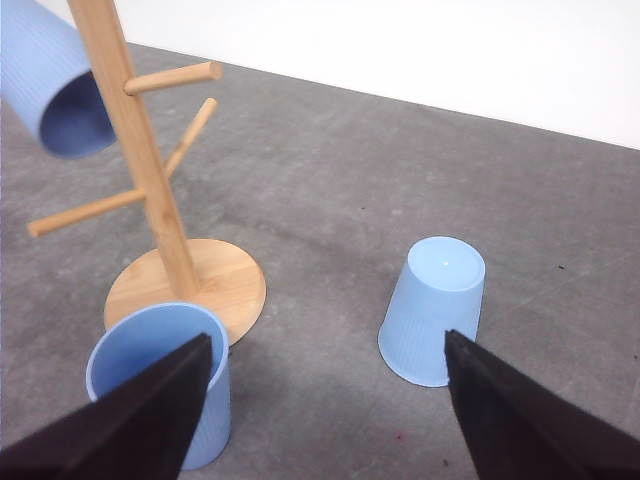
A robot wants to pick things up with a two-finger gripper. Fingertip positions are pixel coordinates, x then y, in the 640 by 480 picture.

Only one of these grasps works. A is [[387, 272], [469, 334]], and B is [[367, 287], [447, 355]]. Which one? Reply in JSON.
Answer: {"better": "A", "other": "slips"}

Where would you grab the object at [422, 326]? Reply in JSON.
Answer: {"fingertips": [[384, 281], [493, 311]]}

